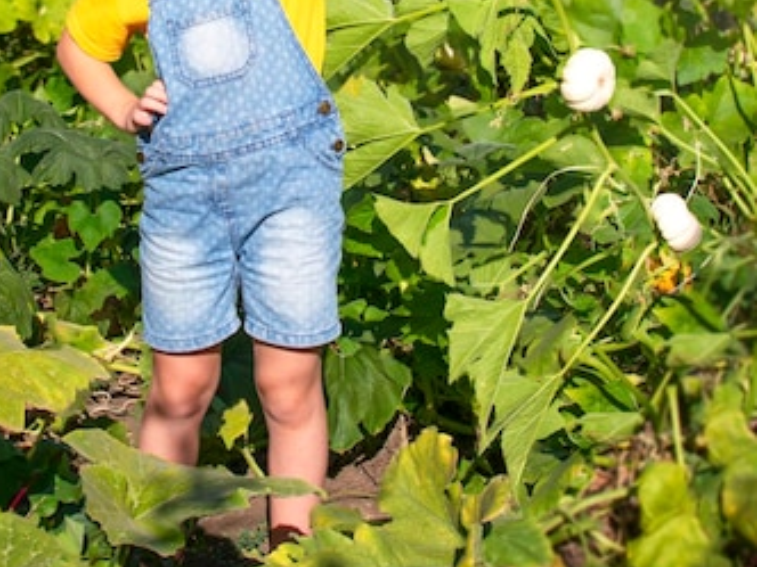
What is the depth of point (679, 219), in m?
2.008
